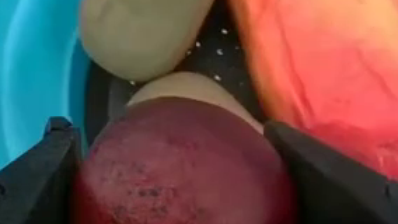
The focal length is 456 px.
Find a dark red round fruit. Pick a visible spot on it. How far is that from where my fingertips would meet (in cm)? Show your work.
Where the fingertips would meet: at (174, 138), depth ≈ 11.0 cm
Dark red round fruit: at (177, 216), depth ≈ 7.3 cm
Forward = object depth − fingertip depth = 7.3 − 11.0 = -3.7 cm
Right of the fingertips ≈ -0.3 cm
Down from the fingertips ≈ 0.6 cm
Straight-line distance = √(forward² + right² + down²) = √((-3.7)² + (-0.3)² + 0.6²) = 3.8 cm
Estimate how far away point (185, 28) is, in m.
0.154
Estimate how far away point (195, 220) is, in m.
0.073
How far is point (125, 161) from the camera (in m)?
0.080
